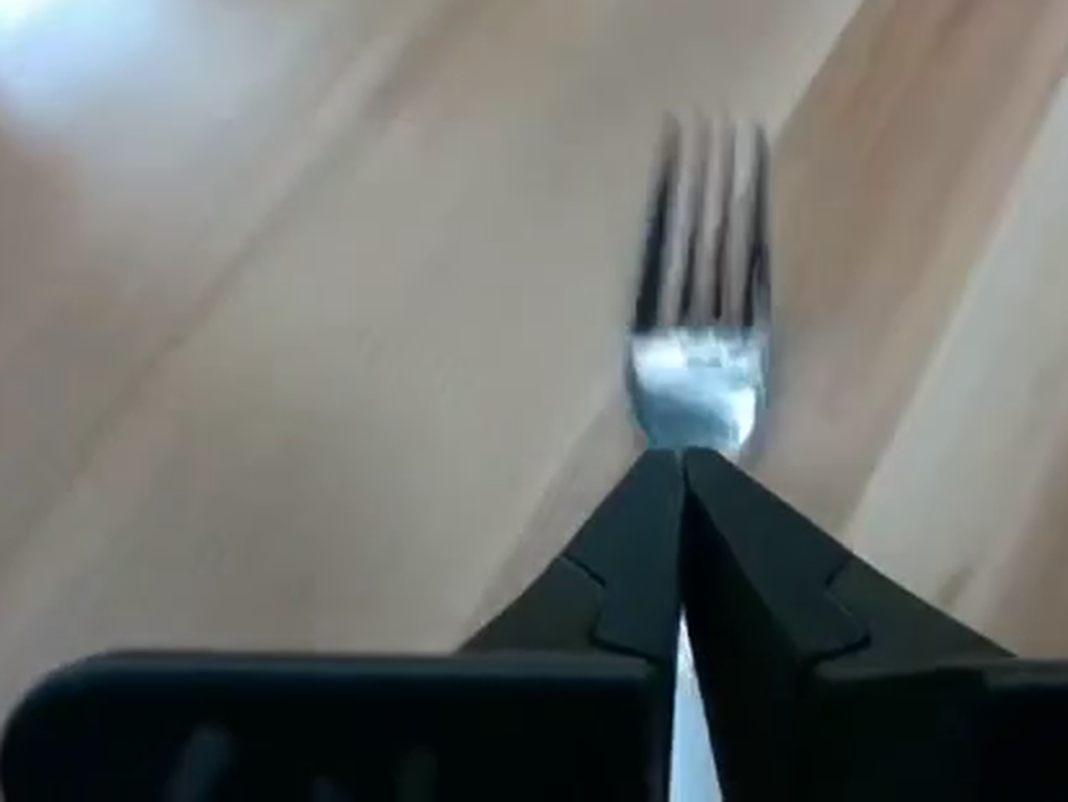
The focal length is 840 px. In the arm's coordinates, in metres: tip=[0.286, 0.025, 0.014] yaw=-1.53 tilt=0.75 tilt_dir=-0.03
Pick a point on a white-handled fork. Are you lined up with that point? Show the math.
White-handled fork: pixel (699, 379)
Spot straight below the gripper: (667, 523)
Error right in the image ≈ 0.006 m
Error up in the image ≈ 0.023 m
Image right, in the arm's axes = (cos(yaw), sin(yaw)) = (cos(-1.53), sin(-1.53)) = (0.041, -0.999)
Image up, in the arm's axes = (-sin(yaw), cos(yaw)) = (0.999, 0.041)
Move = error right * image right + error up * image up = 0.006 * (0.041, -0.999) + 0.023 * (0.999, 0.041) = (0.023, -0.005) m
Target = tip + move = (0.286, 0.025) + (0.023, -0.005) = (0.309, 0.020) m
Length of the move = sqrt(0.023^2 + (-0.005)^2) = 0.024 m
Lined up (within 0.02 m)? 0.024 >= 0.02, so no
